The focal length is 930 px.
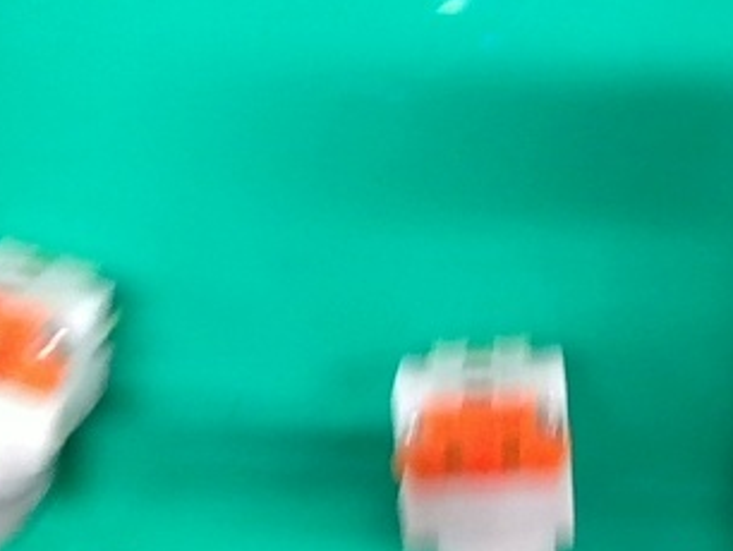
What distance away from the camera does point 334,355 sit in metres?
0.221

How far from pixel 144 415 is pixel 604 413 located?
111mm

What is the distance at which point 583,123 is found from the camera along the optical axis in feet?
0.638

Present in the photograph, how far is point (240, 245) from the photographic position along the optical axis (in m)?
0.214

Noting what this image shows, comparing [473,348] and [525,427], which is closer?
[525,427]

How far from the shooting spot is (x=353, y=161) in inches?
8.04

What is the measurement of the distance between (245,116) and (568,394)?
0.320 feet

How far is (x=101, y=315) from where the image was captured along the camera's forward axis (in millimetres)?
215

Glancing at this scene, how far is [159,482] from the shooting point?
0.784 feet

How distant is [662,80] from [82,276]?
136 mm

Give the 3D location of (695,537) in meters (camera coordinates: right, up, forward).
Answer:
(0.082, -0.066, 0.225)

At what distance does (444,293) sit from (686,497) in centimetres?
7.9

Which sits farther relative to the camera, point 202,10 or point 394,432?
point 394,432

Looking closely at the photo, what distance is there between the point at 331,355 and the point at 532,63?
82mm

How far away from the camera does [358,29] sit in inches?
7.65

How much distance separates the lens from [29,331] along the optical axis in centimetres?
20.2

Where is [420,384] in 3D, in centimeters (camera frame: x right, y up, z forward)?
(1.2, -2.4, 20.5)

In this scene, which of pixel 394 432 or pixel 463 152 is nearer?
pixel 463 152

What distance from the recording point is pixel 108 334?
0.224 meters

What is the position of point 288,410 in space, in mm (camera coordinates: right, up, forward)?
(-18, -33, 228)
